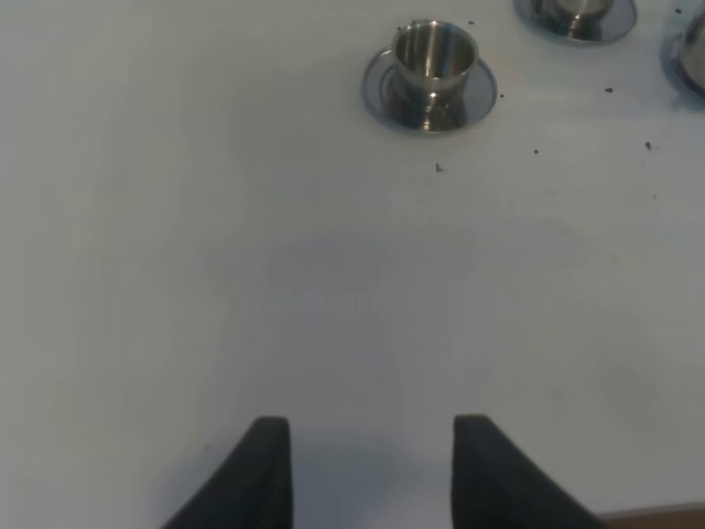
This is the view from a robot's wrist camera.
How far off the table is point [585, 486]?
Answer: Roughly 0.0 cm
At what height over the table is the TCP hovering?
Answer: Roughly 23.5 cm
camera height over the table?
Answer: Roughly 35.5 cm
